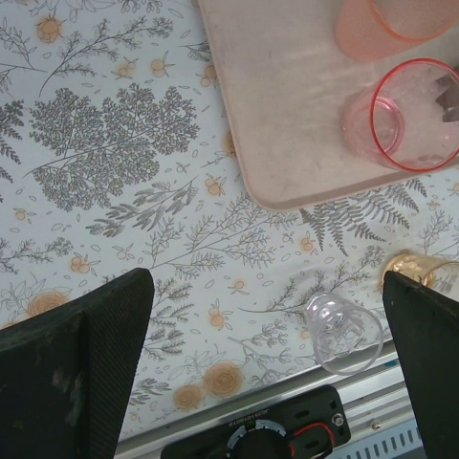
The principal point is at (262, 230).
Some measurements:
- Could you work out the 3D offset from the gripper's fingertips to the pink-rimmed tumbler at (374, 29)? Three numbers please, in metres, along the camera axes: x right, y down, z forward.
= (0.079, -0.164, 0.120)
